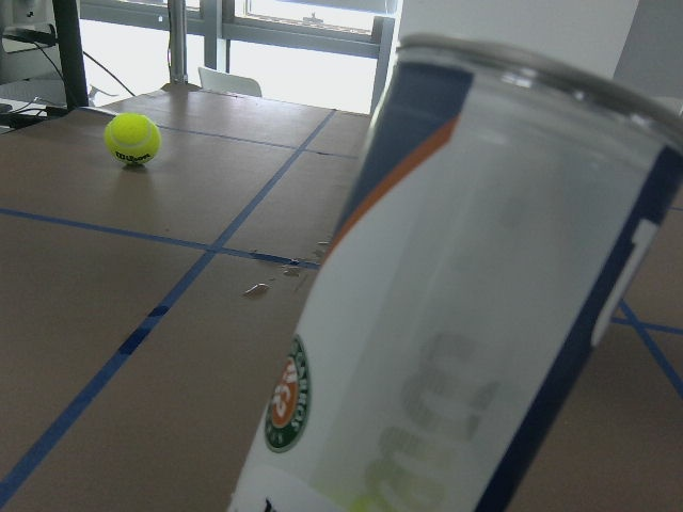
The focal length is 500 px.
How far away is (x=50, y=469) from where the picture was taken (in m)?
0.250

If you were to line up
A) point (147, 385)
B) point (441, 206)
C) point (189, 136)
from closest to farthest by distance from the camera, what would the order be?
point (441, 206)
point (147, 385)
point (189, 136)

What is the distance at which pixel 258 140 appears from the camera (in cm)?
84.6

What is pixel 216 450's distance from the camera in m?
0.274

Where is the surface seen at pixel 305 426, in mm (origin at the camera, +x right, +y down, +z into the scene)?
(-9, 43, 126)

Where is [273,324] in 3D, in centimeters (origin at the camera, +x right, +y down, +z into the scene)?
(-5.3, 5.2, 38.4)

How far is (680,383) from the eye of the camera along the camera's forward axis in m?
0.383

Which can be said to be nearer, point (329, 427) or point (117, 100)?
point (329, 427)

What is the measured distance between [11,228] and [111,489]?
0.329 m

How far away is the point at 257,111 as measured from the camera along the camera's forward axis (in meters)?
1.045

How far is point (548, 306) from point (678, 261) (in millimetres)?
610

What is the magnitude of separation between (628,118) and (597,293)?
0.128ft

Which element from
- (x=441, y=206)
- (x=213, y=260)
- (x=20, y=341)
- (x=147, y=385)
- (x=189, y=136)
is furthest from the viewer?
(x=189, y=136)

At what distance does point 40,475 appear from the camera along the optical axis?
24.7cm

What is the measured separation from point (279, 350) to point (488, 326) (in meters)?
0.262

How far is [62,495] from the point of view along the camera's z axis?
0.784 ft

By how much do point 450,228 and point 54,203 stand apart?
0.536 metres

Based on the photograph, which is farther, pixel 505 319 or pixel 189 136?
pixel 189 136

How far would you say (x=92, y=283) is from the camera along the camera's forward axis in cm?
40.3

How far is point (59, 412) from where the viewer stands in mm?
283

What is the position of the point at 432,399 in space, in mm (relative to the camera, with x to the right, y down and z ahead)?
(21, 33, 116)

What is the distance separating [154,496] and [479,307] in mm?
211

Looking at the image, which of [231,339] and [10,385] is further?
[231,339]
